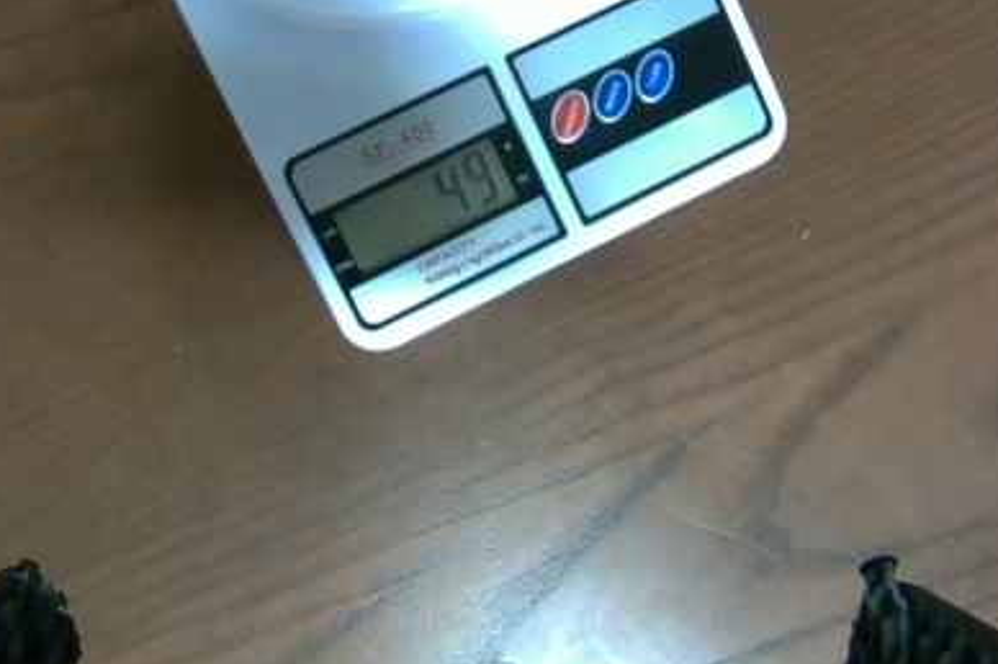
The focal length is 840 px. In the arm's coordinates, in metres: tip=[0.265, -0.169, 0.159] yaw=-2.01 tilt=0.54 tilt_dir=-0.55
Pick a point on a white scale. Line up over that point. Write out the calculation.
White scale: pixel (474, 34)
Spot straight below the gripper: (429, 483)
Offset right in the picture ≈ 0.011 m
Offset up in the picture ≈ 0.133 m
Picture right, in the arm's axes = (cos(yaw), sin(yaw)) = (cos(-2.01), sin(-2.01)) = (-0.425, -0.905)
Picture up, in the arm's axes = (-sin(yaw), cos(yaw)) = (0.905, -0.425)
Move = offset right × picture right + offset up × picture up = 0.011 × (-0.425, -0.905) + 0.133 × (0.905, -0.425) = (0.116, -0.066) m
New position = tip + move = (0.265, -0.169) + (0.116, -0.066) = (0.381, -0.235) m
Length of the move = √(0.116² + (-0.066)²) = 0.133 m
Already lined up (within 0.02 m)? 0.133 ≥ 0.02, so no
